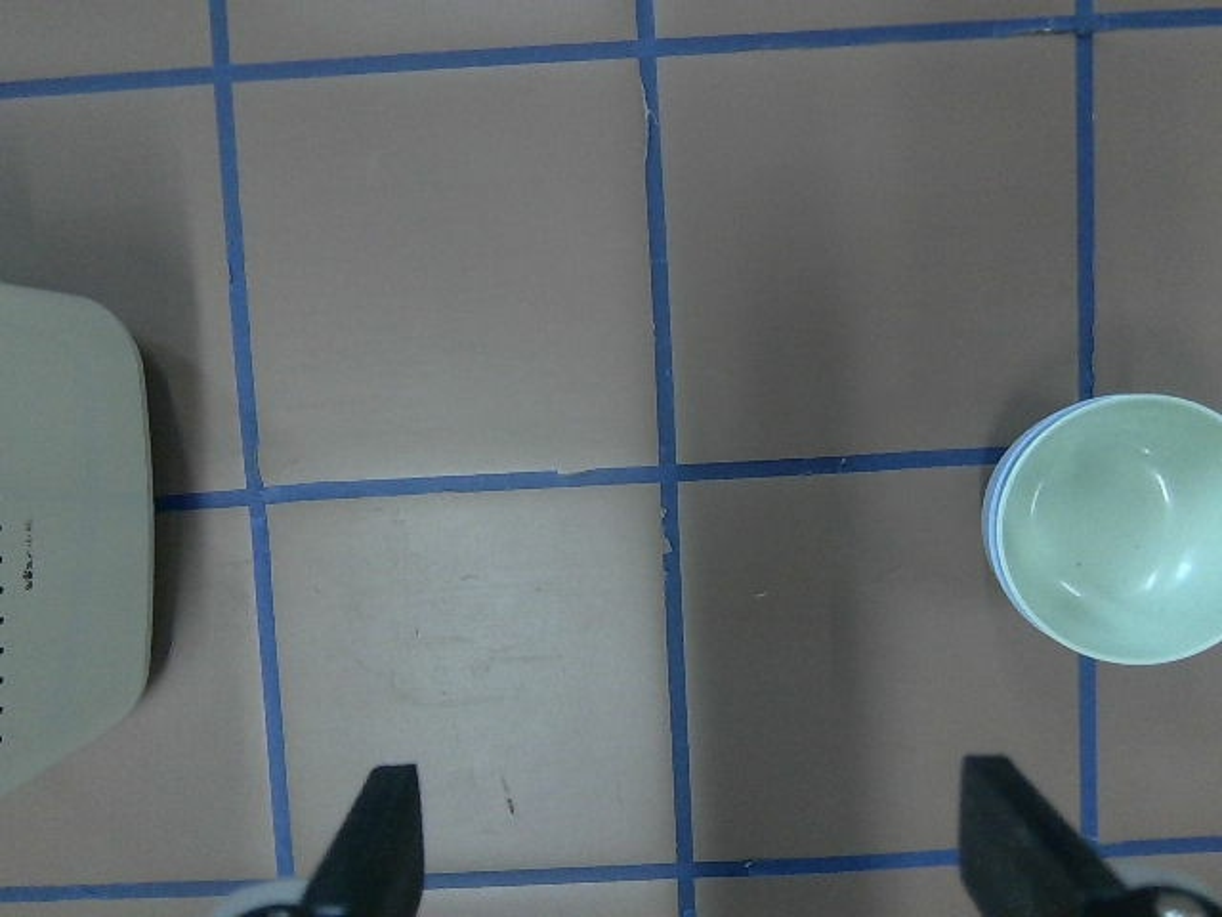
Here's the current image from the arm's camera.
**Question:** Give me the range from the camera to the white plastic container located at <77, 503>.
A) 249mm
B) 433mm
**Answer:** B

